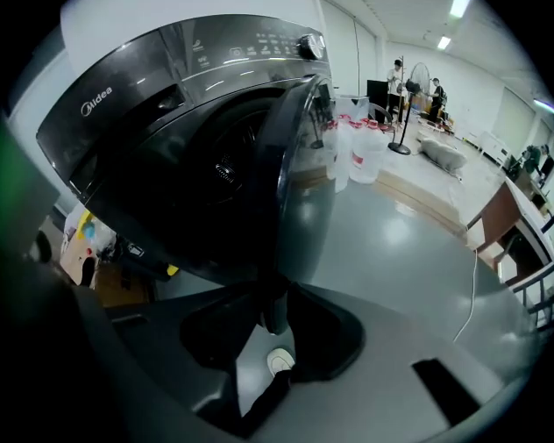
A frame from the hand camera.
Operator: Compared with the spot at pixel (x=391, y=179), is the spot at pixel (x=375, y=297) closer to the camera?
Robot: Yes.
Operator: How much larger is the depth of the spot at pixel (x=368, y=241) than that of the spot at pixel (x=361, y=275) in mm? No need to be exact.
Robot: 96 mm.
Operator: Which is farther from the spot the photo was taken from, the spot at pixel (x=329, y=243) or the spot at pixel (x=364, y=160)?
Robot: The spot at pixel (x=364, y=160).
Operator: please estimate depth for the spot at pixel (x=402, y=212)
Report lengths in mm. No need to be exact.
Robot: 770 mm.
